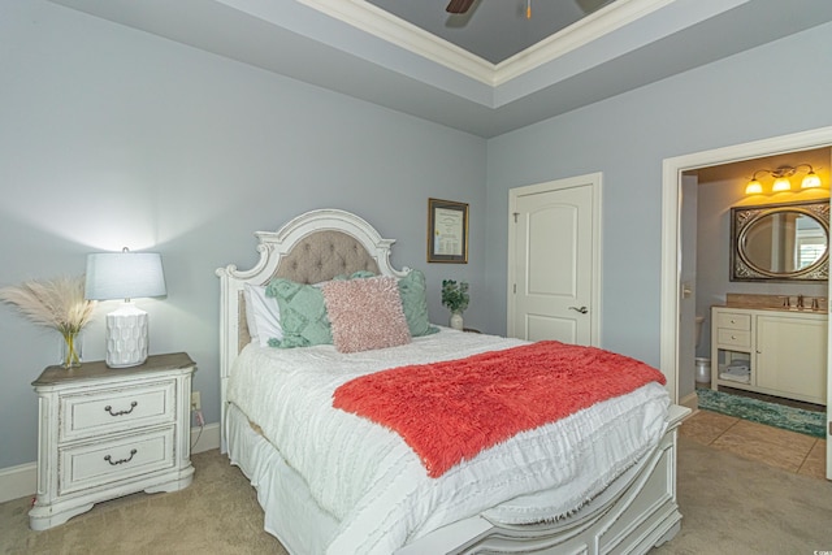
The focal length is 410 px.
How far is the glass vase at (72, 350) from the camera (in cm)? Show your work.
Edges: (72, 333), (70, 367)
Real size ~ 17.9 cm
Apparent size = sqrt((72 - 70)**2 + (367 - 333)**2) = 34 px
Depth = focal length * real size / apparent size = 410 * 17.9 / 34 = 215.9 cm
